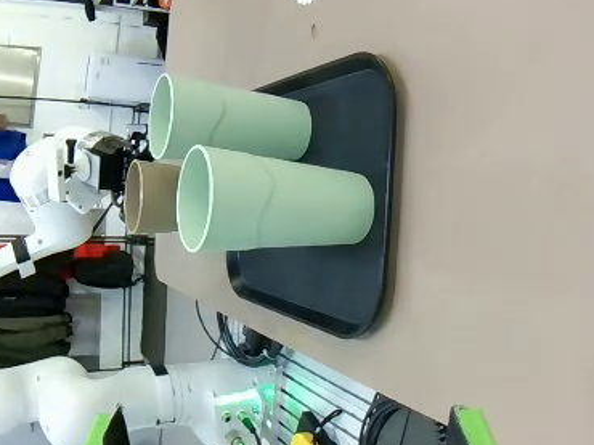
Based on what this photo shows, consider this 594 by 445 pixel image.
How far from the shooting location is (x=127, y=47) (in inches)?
165.36

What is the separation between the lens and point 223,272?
821 millimetres

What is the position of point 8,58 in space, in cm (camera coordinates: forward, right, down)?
(382.1, -211.2, -124.6)

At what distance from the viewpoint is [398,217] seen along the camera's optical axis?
48.7cm

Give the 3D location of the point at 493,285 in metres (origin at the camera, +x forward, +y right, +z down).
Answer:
(0.392, 0.139, 0.043)

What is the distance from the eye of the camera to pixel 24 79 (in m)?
3.874

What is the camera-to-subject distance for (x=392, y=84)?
0.489m

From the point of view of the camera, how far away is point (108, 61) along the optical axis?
12.939ft

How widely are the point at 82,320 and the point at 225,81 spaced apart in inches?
147.51

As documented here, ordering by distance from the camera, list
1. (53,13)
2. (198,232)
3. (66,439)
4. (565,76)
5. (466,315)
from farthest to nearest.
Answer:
(53,13)
(66,439)
(198,232)
(466,315)
(565,76)

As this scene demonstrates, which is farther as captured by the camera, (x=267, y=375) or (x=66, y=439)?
(x=267, y=375)

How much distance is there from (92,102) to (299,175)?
4.007 meters

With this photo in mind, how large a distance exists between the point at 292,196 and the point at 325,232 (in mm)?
49

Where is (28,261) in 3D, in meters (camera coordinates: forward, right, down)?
(0.866, -0.433, 0.058)

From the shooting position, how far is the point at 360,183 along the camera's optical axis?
20.35 inches

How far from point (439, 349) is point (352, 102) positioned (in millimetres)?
250

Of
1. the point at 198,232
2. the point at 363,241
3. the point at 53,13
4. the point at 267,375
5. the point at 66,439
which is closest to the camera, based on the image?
the point at 198,232

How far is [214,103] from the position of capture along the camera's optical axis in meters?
0.566

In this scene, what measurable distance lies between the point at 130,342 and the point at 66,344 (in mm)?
560

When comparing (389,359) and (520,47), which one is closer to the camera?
(520,47)

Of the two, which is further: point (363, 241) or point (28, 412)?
point (28, 412)

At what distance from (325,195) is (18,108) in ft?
13.224

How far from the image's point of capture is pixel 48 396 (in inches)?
33.67
